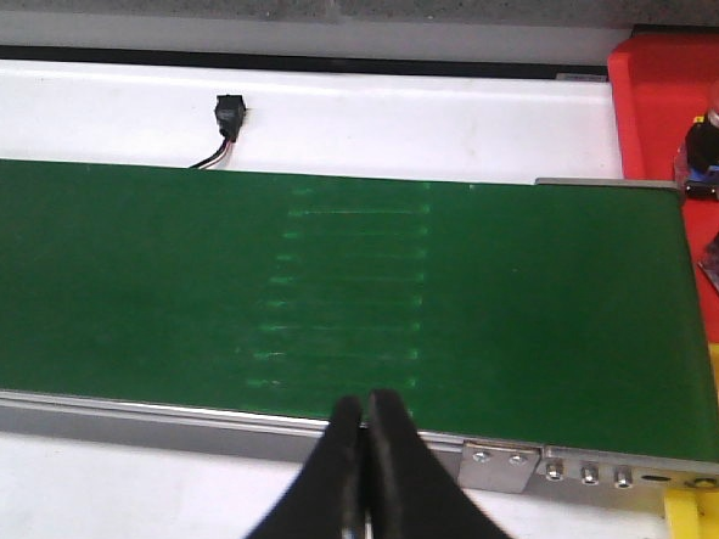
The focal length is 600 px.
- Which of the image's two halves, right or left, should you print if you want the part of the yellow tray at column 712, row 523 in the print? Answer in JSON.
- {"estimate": "right"}
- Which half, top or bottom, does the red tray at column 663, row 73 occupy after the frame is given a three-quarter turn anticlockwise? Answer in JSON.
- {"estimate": "bottom"}
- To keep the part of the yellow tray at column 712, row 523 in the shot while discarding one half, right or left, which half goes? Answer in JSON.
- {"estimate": "left"}
